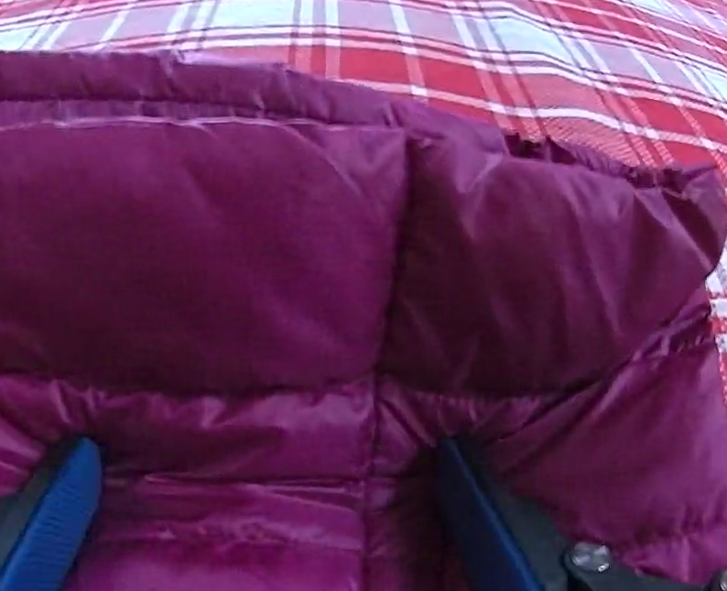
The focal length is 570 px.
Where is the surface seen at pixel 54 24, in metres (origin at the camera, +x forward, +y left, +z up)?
(0.283, 0.185, 0.173)

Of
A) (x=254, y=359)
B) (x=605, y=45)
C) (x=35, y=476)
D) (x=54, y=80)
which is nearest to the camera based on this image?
(x=35, y=476)

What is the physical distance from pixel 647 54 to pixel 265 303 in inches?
14.01

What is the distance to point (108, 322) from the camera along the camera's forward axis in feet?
0.332

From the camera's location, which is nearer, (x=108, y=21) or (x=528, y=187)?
(x=528, y=187)

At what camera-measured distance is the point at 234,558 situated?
103mm

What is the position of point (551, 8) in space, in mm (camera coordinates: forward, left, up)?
(355, -144, 204)

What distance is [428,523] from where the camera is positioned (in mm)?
113

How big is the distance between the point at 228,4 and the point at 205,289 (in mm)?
271

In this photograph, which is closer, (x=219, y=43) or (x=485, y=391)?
(x=485, y=391)

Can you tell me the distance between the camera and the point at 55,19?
288mm

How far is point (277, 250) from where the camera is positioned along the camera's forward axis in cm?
10.1

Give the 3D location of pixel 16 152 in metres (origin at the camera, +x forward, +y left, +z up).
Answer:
(0.095, 0.069, 0.029)

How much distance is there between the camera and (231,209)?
0.321 feet

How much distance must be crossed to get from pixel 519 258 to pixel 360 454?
50 mm

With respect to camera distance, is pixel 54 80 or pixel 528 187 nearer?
pixel 528 187

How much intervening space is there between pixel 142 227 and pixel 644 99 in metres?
0.289

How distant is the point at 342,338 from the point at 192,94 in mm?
75

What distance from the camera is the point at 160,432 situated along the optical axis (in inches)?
4.12

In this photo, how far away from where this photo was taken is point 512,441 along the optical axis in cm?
11.4

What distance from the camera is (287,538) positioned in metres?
0.107

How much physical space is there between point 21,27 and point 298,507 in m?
0.342

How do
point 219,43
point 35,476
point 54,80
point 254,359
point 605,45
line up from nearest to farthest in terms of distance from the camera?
point 35,476, point 254,359, point 54,80, point 219,43, point 605,45
